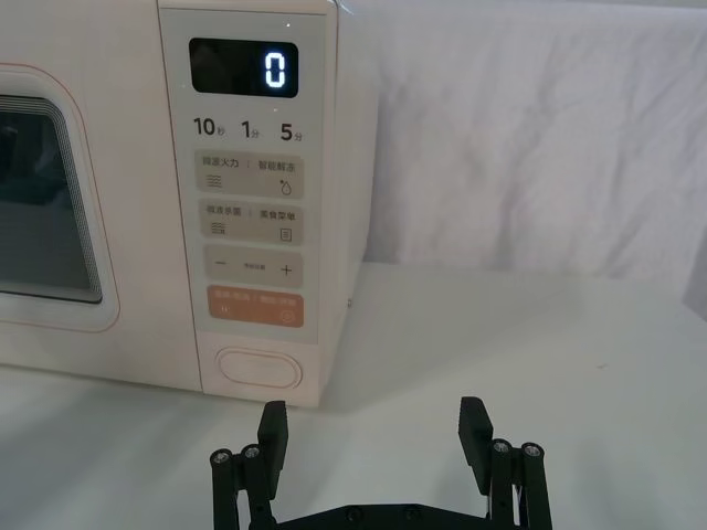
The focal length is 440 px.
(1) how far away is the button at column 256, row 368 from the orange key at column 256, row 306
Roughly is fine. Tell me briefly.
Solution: roughly 5 cm
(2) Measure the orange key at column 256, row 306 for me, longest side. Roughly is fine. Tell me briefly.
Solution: About 6 cm, I think.
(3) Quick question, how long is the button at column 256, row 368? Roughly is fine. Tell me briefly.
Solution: 6 cm end to end.
